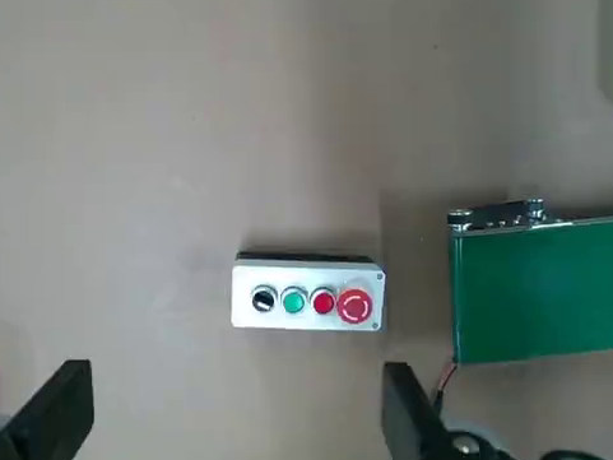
1. How should the gripper move laterally to back off from the red button seen at (354, 307): to the right or to the left?
left
2. to avoid bumping into the green button seen at (295, 301), should the gripper go left or right?
left
